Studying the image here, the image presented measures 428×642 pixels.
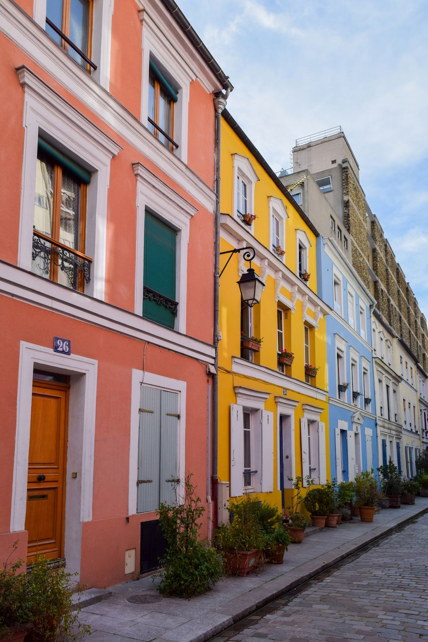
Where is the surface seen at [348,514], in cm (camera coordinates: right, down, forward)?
(368, 530, 1605)

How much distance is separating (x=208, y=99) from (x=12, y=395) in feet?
25.0

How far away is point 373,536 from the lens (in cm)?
1320

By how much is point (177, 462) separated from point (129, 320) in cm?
253

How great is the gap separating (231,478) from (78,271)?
17.7 ft

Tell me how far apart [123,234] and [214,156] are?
401 cm

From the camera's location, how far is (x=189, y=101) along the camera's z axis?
10695 mm

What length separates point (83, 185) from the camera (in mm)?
7934

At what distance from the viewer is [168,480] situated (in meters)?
8.94

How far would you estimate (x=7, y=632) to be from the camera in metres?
4.34

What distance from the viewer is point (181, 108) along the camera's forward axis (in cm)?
1038

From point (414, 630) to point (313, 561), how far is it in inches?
151

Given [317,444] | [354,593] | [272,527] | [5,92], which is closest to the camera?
[5,92]

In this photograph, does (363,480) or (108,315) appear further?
(363,480)

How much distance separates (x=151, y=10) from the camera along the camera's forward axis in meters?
9.39

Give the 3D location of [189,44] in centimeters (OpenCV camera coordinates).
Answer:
(-43, -488, 1032)

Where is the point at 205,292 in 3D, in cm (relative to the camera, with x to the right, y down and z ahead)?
(-15, -53, 1070)

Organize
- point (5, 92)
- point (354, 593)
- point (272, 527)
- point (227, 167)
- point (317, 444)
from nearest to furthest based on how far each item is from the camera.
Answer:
1. point (5, 92)
2. point (354, 593)
3. point (272, 527)
4. point (227, 167)
5. point (317, 444)

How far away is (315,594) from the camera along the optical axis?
25.1 feet

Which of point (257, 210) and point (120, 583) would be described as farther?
point (257, 210)

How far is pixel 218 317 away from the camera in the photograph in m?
11.0

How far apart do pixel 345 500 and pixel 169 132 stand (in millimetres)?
10443

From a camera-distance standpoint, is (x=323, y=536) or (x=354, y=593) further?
(x=323, y=536)
